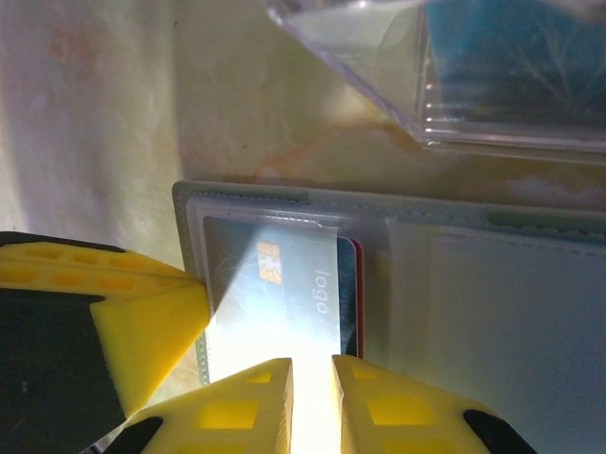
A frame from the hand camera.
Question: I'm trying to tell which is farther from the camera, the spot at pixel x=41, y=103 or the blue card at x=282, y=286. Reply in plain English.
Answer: The spot at pixel x=41, y=103 is more distant.

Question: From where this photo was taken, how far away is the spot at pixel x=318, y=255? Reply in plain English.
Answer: It's 91 mm away.

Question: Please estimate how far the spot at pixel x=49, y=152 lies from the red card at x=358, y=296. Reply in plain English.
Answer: Close to 200 mm.

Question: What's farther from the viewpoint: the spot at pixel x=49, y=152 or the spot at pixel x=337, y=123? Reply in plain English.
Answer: Farther: the spot at pixel x=49, y=152

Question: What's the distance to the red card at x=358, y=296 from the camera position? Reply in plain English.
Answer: Roughly 88 mm from the viewpoint.

